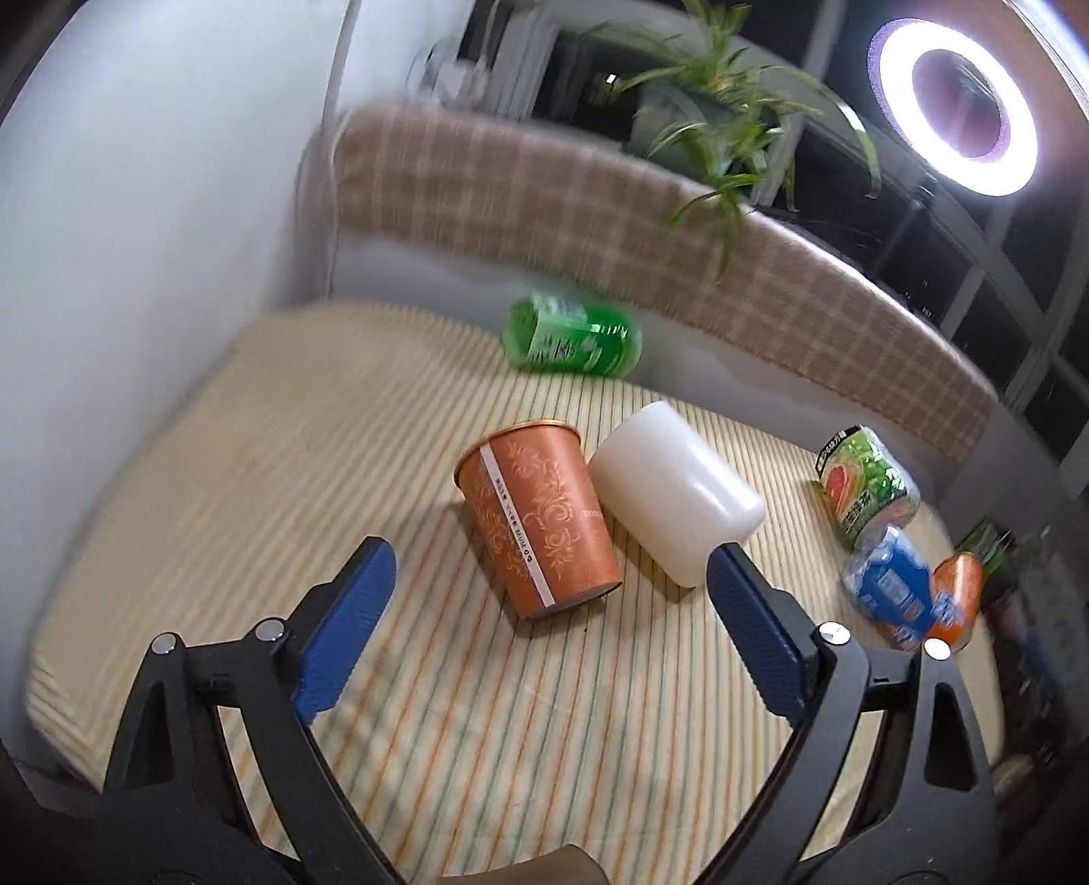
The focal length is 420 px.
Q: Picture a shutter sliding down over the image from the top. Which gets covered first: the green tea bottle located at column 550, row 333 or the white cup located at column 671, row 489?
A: the green tea bottle
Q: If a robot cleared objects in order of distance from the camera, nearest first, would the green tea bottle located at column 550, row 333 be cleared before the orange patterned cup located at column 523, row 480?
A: no
